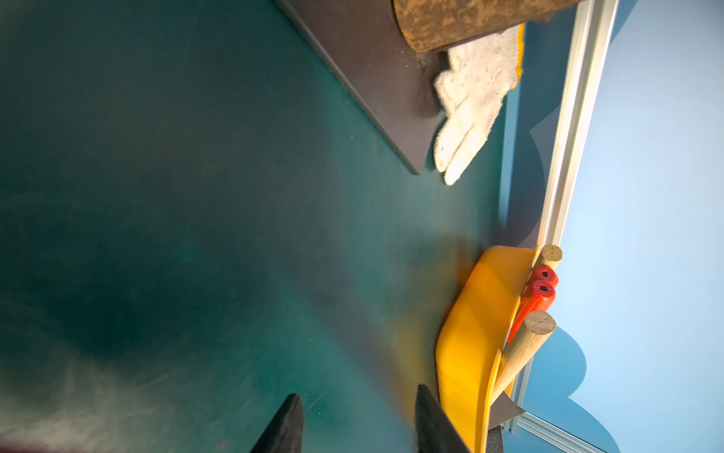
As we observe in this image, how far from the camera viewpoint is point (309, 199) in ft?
0.39

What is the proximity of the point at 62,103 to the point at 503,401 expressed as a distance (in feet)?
1.82

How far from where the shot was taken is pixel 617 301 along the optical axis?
411 millimetres

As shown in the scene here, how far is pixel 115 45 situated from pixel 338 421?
20.5cm

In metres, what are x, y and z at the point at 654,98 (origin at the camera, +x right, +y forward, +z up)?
(0.327, 0.279, 0.152)

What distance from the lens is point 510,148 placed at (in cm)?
37.3

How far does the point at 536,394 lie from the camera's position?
0.64 meters

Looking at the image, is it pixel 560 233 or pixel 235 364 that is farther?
pixel 560 233

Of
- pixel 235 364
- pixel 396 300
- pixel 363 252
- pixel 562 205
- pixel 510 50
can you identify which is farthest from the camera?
pixel 562 205

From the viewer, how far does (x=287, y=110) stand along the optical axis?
0.334 feet

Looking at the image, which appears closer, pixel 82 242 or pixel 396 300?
pixel 82 242

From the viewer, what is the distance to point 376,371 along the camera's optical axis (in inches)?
8.20

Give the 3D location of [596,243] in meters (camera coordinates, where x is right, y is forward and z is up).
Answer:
(0.366, 0.386, 0.005)

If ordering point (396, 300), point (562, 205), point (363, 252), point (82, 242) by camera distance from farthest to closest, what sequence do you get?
1. point (562, 205)
2. point (396, 300)
3. point (363, 252)
4. point (82, 242)

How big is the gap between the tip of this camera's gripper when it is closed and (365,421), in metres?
0.14

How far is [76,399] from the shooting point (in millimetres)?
71

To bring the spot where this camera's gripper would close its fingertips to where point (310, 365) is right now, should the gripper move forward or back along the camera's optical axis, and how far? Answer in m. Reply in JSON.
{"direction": "forward", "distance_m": 0.050}

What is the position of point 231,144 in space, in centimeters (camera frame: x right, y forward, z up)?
(-4.4, 8.9, 3.3)

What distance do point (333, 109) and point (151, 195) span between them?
0.08 meters

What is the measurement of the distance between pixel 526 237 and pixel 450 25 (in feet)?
1.28

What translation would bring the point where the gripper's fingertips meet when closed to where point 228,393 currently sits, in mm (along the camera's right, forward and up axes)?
(-55, 13, -9)

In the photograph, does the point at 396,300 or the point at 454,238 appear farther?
the point at 454,238

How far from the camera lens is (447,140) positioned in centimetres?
20.8

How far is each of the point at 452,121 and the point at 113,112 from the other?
211 millimetres

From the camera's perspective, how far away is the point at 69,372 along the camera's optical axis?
0.07 m

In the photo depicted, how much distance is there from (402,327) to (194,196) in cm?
19.1

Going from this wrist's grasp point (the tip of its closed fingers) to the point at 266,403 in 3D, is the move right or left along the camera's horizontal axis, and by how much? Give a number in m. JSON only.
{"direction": "left", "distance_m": 0.045}
